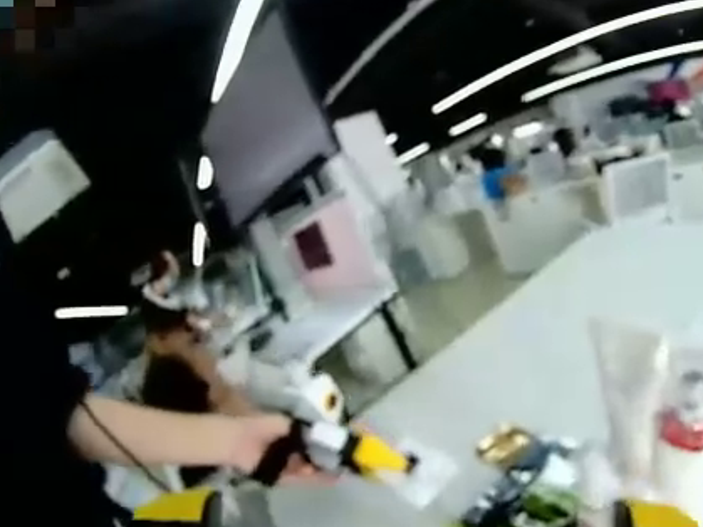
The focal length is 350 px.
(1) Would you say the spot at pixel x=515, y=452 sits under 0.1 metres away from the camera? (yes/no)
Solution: No
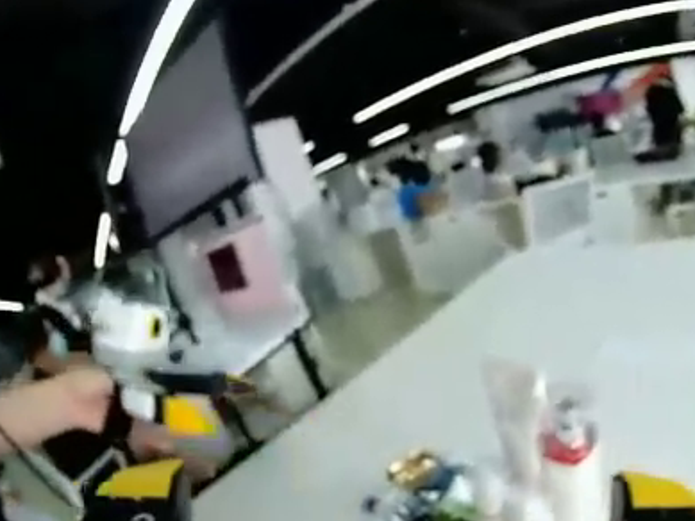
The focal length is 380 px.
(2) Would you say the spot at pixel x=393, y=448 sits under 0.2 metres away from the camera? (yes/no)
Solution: No
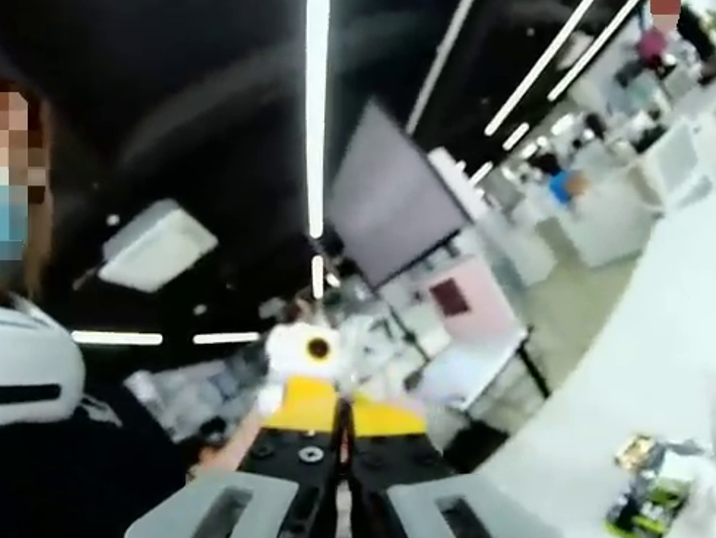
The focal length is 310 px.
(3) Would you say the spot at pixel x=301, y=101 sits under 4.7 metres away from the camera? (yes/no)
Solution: Yes
